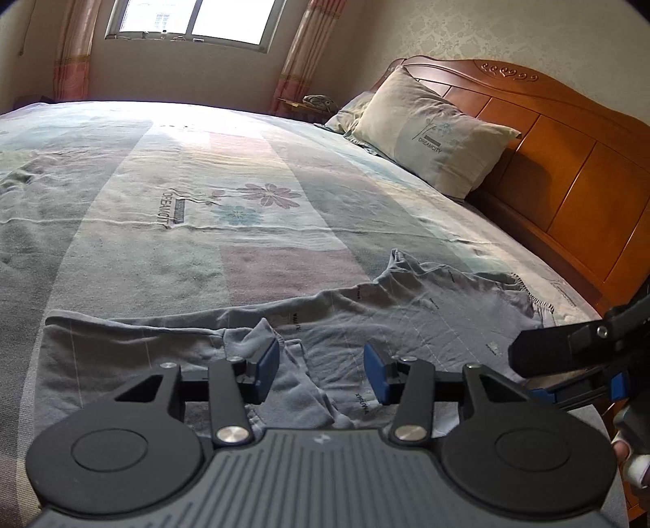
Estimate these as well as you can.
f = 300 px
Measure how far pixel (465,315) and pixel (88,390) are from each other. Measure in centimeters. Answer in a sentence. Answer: The distance of pixel (465,315) from pixel (88,390) is about 39.6cm.
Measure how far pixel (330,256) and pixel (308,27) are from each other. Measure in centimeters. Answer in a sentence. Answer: The distance of pixel (330,256) from pixel (308,27) is about 239.8cm.
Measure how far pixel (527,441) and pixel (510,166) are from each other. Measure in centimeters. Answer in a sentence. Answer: The distance of pixel (527,441) from pixel (510,166) is about 112.1cm.
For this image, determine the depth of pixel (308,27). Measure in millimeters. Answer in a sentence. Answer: The distance from the camera to pixel (308,27) is 1802mm.
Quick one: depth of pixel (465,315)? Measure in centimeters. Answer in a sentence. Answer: From the lens, pixel (465,315) is about 35.4cm away.
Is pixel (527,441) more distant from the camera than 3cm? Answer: yes
